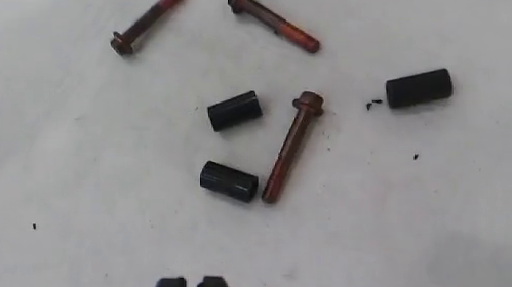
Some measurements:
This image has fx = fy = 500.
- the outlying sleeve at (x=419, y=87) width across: 0.018 meters
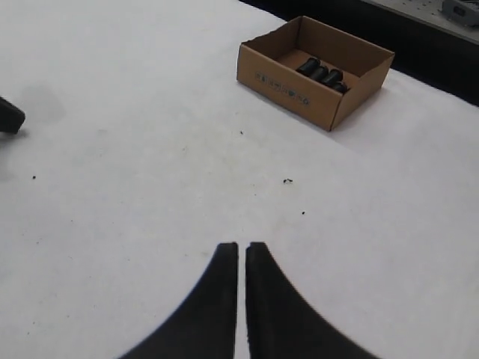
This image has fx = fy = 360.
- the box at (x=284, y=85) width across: 0.187 meters
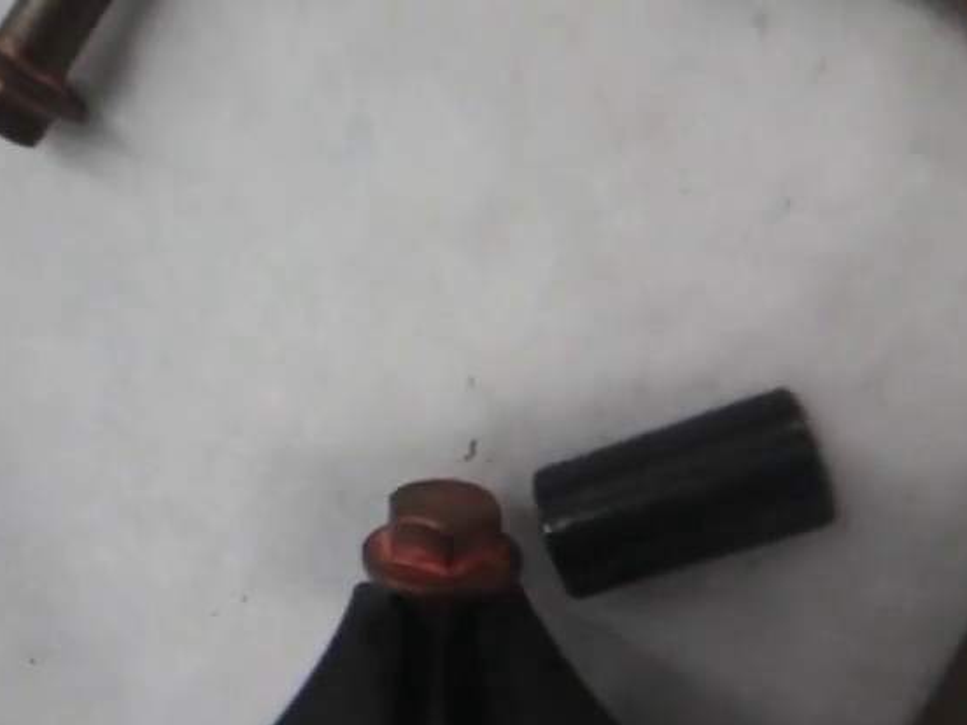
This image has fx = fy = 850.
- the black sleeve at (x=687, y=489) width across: 0.017 meters
